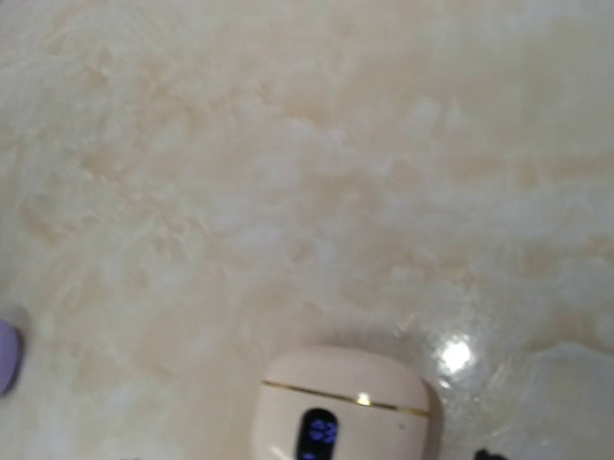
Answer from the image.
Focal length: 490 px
Camera-to-pixel 355,107 range?
A) 20 cm B) 10 cm C) 5 cm D) 42 cm
Answer:
A
In this photo, does pixel 564,356 lie less than 6 cm from the point the shot was taken from?
A) No B) Yes
Answer:
A
Estimate how far from the lens pixel 389,195 is.
A) 39 cm B) 18 cm
Answer:
B
What depth would a depth sensor at the camera report for pixel 171,323?
A) 20 cm B) 36 cm
Answer:
A
Measured from the camera, is pixel 103,186 farther than pixel 331,358?
A) No B) Yes
Answer:
B
What is the depth value of pixel 366,442?
A) 13 cm B) 23 cm
Answer:
A
Estimate the real-world distance between pixel 355,107 and pixel 564,356.
A) 13 cm B) 39 cm C) 22 cm
Answer:
A
